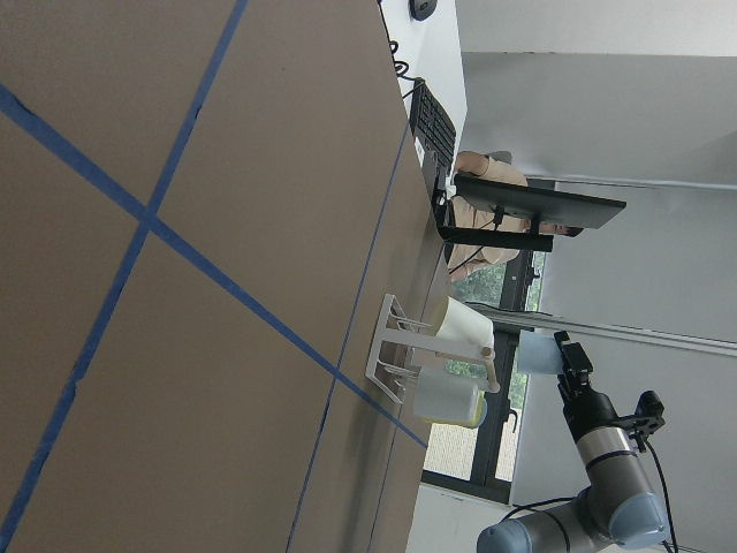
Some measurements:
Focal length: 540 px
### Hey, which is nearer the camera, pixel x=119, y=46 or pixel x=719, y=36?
Pixel x=119, y=46

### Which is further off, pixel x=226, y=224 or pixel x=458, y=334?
Pixel x=458, y=334

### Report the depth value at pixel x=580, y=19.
2.206m

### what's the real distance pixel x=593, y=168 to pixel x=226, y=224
2.826m

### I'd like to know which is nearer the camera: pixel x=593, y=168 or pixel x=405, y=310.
Pixel x=405, y=310

